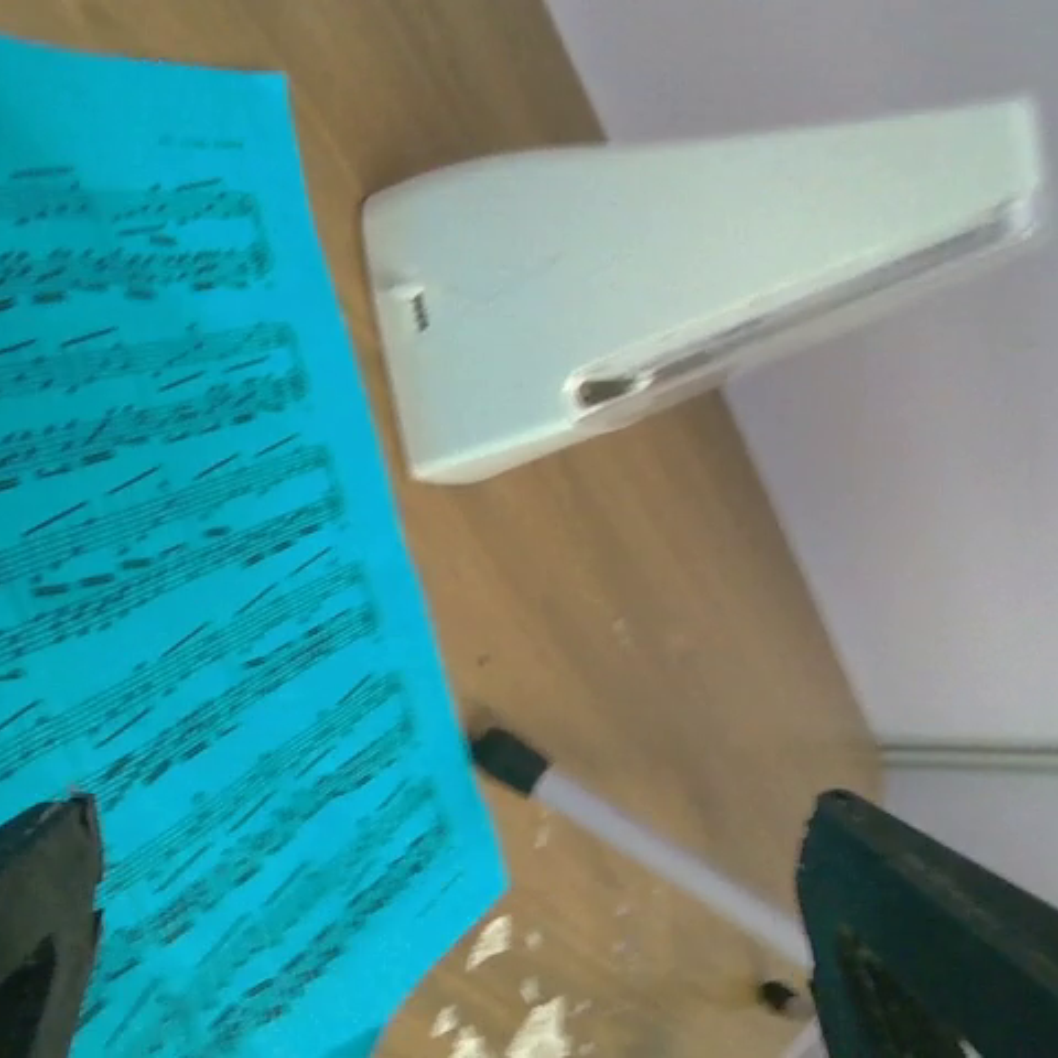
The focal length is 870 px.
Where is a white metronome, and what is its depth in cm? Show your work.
Position in the image: (684, 278)
Edges: (382, 341), (1044, 199)
Apparent size = √((1044 - 382)² + (341 - 199)²) = 677 px
Actual size ≈ 19.7 cm
Distance from the camera = focal length · actual size / apparent size = 870 · 19.7 / 677 = 25.3 cm
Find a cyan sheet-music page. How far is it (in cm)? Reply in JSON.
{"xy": [47, 552], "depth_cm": 19.9}
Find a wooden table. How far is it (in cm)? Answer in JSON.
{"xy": [662, 596], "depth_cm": 49.2}
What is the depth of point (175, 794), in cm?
21.9
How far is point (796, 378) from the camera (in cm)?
62.7
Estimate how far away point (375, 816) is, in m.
0.276
